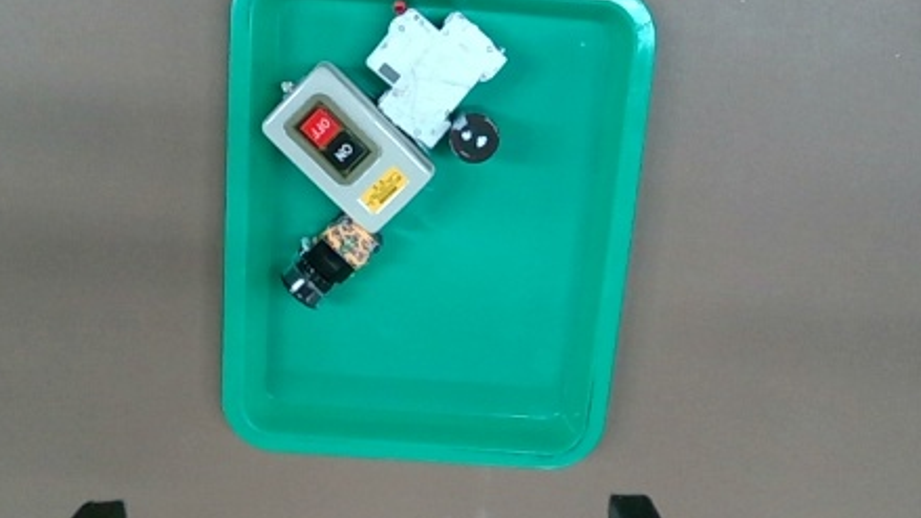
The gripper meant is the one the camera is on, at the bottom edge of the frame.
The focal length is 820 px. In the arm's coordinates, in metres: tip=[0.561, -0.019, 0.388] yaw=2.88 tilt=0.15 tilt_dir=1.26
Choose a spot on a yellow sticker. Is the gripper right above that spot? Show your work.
Yellow sticker: pixel (382, 191)
Going straight down, the gripper lands at: (410, 173)
Gap right in the image ~ -0.018 m
Gap up in the image ~ -0.011 m
Image right, in the arm's axes = (cos(yaw), sin(yaw)) = (cos(2.88), sin(2.88)) = (-0.966, 0.259)
Image up, in the arm's axes = (-sin(yaw), cos(yaw)) = (-0.259, -0.966)
Move = gap right * image right + gap up * image up = -0.018 * (-0.966, 0.259) + (-0.011) * (-0.259, -0.966) = (0.020, 0.006) m
Target = tip + move = (0.561, -0.019) + (0.020, 0.006) = (0.581, -0.013) m
Length of the move = sqrt(0.020**2 + 0.006**2) = 0.021 m
Lined up (within 0.02 m)? 0.021 >= 0.02, so no
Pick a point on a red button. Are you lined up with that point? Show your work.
Red button: pixel (322, 124)
Going straight down, the gripper lands at: (410, 173)
Gap right in the image ~ -0.053 m
Gap up in the image ~ 0.031 m
Image right, in the arm's axes = (cos(yaw), sin(yaw)) = (cos(2.88), sin(2.88)) = (-0.966, 0.259)
Image up, in the arm's axes = (-sin(yaw), cos(yaw)) = (-0.259, -0.966)
Move = gap right * image right + gap up * image up = -0.053 * (-0.966, 0.259) + 0.031 * (-0.259, -0.966) = (0.043, -0.044) m
Target = tip + move = (0.561, -0.019) + (0.043, -0.044) = (0.604, -0.063) m
Length of the move = sqrt(0.043**2 + (-0.044)**2) = 0.062 m
Lined up (within 0.02 m)? 0.062 >= 0.02, so no
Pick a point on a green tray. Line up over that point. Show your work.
Green tray: pixel (462, 349)
Going straight down, the gripper lands at: (410, 173)
Gap right in the image ~ 0.032 m
Gap up in the image ~ -0.137 m
Image right, in the arm's axes = (cos(yaw), sin(yaw)) = (cos(2.88), sin(2.88)) = (-0.966, 0.259)
Image up, in the arm's axes = (-sin(yaw), cos(yaw)) = (-0.259, -0.966)
Move = gap right * image right + gap up * image up = 0.032 * (-0.966, 0.259) + (-0.137) * (-0.259, -0.966) = (0.005, 0.141) m
Target = tip + move = (0.561, -0.019) + (0.005, 0.141) = (0.566, 0.122) m
Length of the move = sqrt(0.005**2 + 0.141**2) = 0.141 m
Lined up before moving (within 0.02 m)? 0.141 >= 0.02, so no
